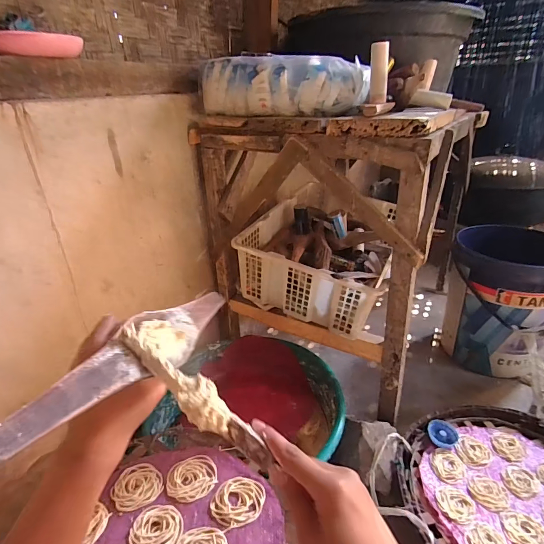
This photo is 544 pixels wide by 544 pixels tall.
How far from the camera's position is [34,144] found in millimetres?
548

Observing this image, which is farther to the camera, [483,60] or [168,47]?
[483,60]

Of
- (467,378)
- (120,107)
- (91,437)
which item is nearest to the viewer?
(91,437)

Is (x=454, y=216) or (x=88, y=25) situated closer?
(x=88, y=25)

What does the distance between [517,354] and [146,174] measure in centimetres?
107.8

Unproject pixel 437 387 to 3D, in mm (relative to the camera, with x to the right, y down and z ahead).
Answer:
(471, 330, 1011)

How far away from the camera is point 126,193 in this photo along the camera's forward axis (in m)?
0.711

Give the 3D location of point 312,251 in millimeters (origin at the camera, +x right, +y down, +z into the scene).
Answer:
(113, -55, 981)

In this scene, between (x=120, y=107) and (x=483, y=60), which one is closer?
(x=120, y=107)

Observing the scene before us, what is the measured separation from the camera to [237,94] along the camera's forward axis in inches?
30.01

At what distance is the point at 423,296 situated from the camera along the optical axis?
147.9cm

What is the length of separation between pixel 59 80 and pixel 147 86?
18.6 cm

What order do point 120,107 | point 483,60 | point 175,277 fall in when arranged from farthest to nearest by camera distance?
1. point 483,60
2. point 175,277
3. point 120,107

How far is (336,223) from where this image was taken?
96.3 cm

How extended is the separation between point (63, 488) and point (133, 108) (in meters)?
0.636

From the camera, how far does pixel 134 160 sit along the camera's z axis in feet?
2.322

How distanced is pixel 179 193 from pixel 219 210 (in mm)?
103

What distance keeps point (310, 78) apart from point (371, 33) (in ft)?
1.166

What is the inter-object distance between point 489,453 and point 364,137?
2.330ft

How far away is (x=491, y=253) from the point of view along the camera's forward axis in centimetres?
101.4

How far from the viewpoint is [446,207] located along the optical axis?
1.372 metres

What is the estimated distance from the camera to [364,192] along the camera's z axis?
2355 millimetres

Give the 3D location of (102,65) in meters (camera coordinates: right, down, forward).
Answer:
(-0.305, -0.369, 0.637)
